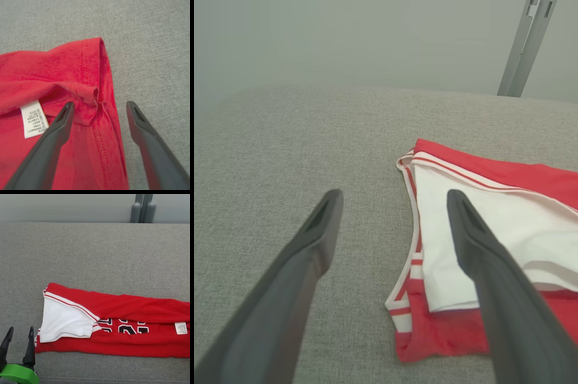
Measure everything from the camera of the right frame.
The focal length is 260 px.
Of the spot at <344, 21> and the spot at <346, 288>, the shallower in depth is the spot at <346, 288>.
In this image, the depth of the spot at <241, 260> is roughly 18.5 centimetres.
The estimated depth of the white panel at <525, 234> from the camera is 18.1 centimetres.
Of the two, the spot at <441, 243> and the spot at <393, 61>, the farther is the spot at <393, 61>.
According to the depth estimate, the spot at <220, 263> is 18.3 centimetres from the camera.
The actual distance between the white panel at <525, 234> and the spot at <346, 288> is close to 13.0 centimetres.
